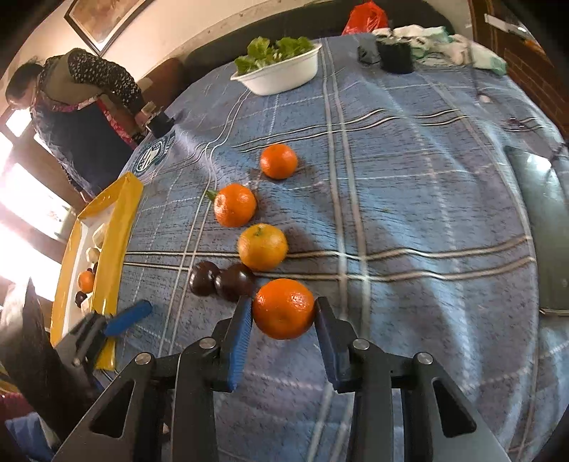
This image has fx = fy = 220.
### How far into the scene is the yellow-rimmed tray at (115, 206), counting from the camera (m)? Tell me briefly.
From the viewpoint of this photo, the yellow-rimmed tray at (115, 206) is 0.253 meters away.

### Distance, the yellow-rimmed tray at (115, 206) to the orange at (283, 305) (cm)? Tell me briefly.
distance from the yellow-rimmed tray at (115, 206) to the orange at (283, 305) is roughly 30.2 centimeters

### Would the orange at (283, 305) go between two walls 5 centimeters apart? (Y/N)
Y.

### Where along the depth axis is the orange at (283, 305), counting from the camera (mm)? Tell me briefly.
Seen from the camera, the orange at (283, 305) lies at a depth of 105 millimeters.

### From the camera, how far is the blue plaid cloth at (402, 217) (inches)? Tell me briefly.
Along the camera's viewing axis, the blue plaid cloth at (402, 217) is 5.4 inches out.

